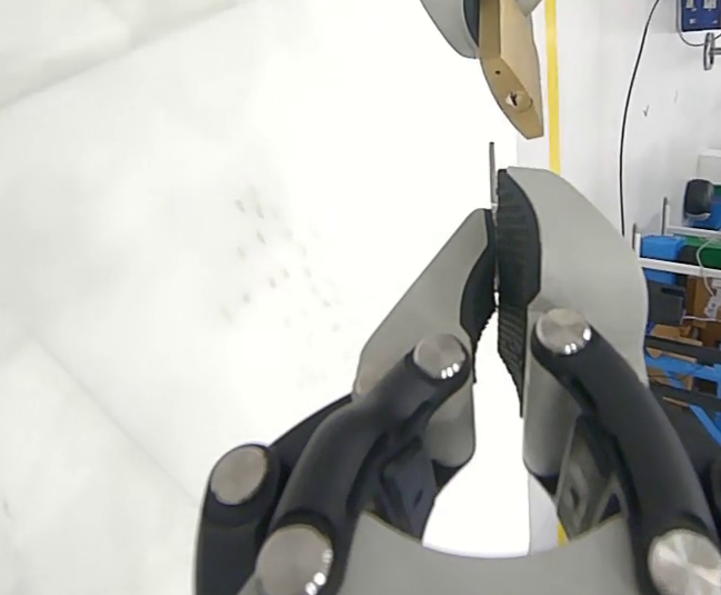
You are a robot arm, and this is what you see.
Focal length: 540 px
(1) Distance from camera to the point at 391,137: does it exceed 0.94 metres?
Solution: no
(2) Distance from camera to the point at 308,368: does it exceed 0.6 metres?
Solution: no
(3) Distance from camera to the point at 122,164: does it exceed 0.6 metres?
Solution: no
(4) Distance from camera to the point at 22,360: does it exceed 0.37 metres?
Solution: no
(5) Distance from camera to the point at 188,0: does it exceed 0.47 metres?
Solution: no
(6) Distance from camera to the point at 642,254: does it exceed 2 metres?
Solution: yes
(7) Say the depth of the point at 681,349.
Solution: approximately 2.184 metres
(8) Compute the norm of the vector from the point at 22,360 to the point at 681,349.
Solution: approximately 2.499 metres
